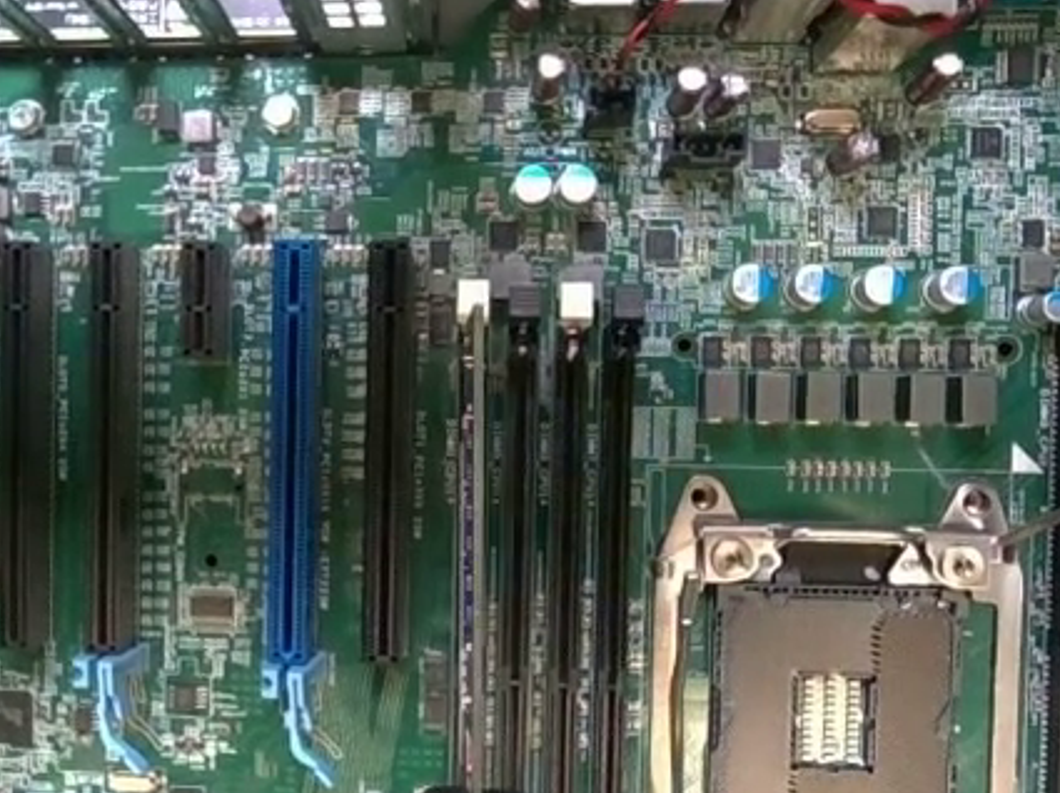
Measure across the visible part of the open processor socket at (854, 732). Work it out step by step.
Physical span ≈ 7.8 cm
Opposite edges: (651, 727), (1020, 737)
Span in the image = √((1020 − 651)² + (737 − 727)²) = 369 px
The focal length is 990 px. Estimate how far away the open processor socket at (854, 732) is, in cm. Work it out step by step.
Depth = focal length × physical span ÷ span in the image = 990 × 7.8 ÷ 369 = 20.9 cm
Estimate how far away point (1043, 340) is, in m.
0.20
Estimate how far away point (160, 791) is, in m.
0.22
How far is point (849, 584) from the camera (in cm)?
20.7
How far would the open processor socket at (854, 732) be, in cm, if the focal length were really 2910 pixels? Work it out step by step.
Depth = focal length × physical span ÷ span in the image = 2910 × 7.8 ÷ 369 = 61.5 cm
